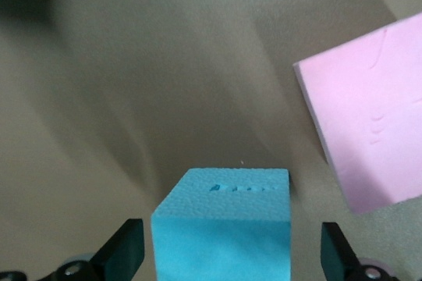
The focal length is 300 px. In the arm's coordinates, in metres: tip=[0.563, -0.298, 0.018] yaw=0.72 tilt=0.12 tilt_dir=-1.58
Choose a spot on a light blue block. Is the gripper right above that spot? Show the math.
Light blue block: pixel (223, 233)
Going straight down, the gripper lands at: (233, 237)
Gap right in the image ≈ 0.002 m
Gap up in the image ≈ 0.025 m
Image right, in the arm's axes = (cos(yaw), sin(yaw)) = (cos(0.72), sin(0.72)) = (0.752, 0.659)
Image up, in the arm's axes = (-sin(yaw), cos(yaw)) = (-0.659, 0.752)
Move = gap right × image right + gap up × image up = 0.002 × (0.752, 0.659) + 0.025 × (-0.659, 0.752) = (-0.015, 0.020) m
New position = tip + move = (0.563, -0.298) + (-0.015, 0.020) = (0.548, -0.278) m
Distance to move = √((-0.015)² + 0.020²) = 0.025 m
Lined up (within 0.02 m)? 0.025 ≥ 0.02, so no
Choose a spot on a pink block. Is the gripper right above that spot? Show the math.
Pink block: pixel (402, 123)
Going straight down, the gripper lands at: (233, 237)
Gap right in the image ≈ 0.068 m
Gap up in the image ≈ 0.070 m
Image right, in the arm's axes = (cos(yaw), sin(yaw)) = (cos(0.72), sin(0.72)) = (0.752, 0.659)
Image up, in the arm's axes = (-sin(yaw), cos(yaw)) = (-0.659, 0.752)
Move = gap right × image right + gap up × image up = 0.068 × (0.752, 0.659) + 0.070 × (-0.659, 0.752) = (0.005, 0.097) m
New position = tip + move = (0.563, -0.298) + (0.005, 0.097) = (0.568, -0.201) m
Distance to move = √(0.005² + 0.097²) = 0.097 m
Lined up (within 0.02 m)? 0.097 ≥ 0.02, so no
